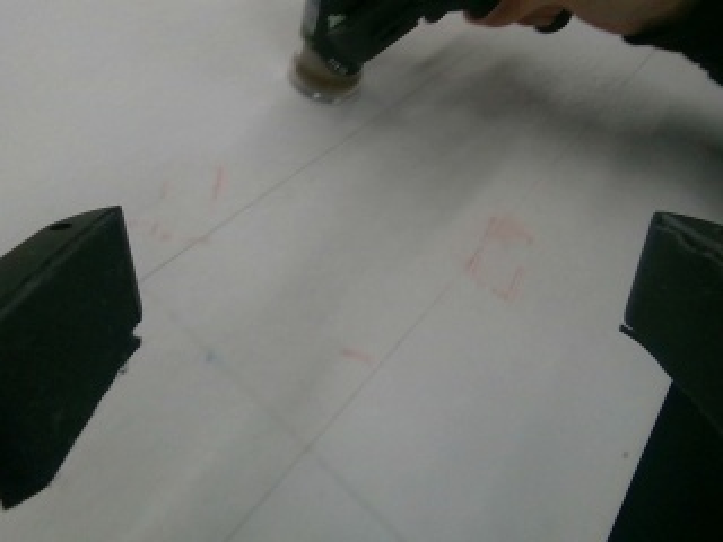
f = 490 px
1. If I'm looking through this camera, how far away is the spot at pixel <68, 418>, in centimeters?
Approximately 7 centimeters
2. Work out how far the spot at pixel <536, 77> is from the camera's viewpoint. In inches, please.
Approximately 13 inches
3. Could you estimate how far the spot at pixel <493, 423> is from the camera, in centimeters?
Approximately 20 centimeters
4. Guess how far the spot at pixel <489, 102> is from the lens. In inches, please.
Approximately 12 inches
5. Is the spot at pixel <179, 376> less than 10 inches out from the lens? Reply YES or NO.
YES
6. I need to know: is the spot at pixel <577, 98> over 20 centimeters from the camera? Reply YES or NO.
YES
